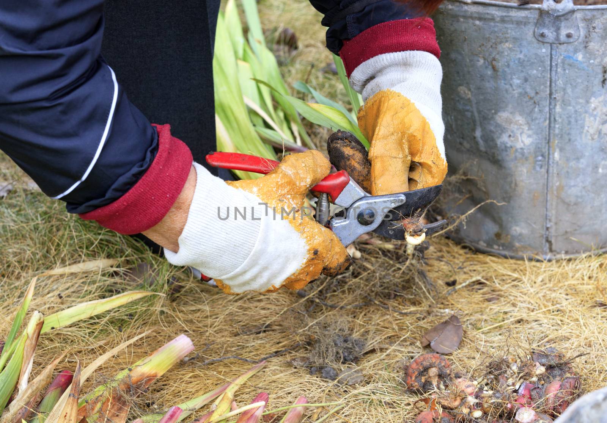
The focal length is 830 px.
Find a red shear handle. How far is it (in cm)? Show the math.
Location: (269, 165)
Endpoints: (206, 155), (347, 184)
Apparent size = √((347 − 206)² + (184 − 155)²) = 144 px
Physical size ≈ 11.9 cm
Depth = focal length × physical size / apparent size = 830 × 11.9 / 144 = 68.6 cm
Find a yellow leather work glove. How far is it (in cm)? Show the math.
Location: (399, 103)
Endpoints: (390, 22), (409, 189)
Apparent size = √((409 − 390)² + (189 − 22)²) = 168 px
Physical size ≈ 15.4 cm
Depth = focal length × physical size / apparent size = 830 × 15.4 / 168 = 76.1 cm
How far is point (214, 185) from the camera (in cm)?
65.4
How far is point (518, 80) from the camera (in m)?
0.848
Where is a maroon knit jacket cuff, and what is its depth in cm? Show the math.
Location: (148, 189)
Endpoints: (114, 230), (186, 145)
Apparent size = √((186 − 114)² + (230 − 145)²) = 111 px
Physical size ≈ 8.4 cm
Depth = focal length × physical size / apparent size = 830 × 8.4 / 111 = 62.8 cm
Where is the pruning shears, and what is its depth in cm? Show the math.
Location: (350, 201)
Endpoints: (206, 159), (439, 228)
Apparent size = √((439 − 206)² + (228 − 159)²) = 243 px
Physical size ≈ 20.7 cm
Depth = focal length × physical size / apparent size = 830 × 20.7 / 243 = 70.7 cm
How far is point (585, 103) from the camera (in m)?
0.842
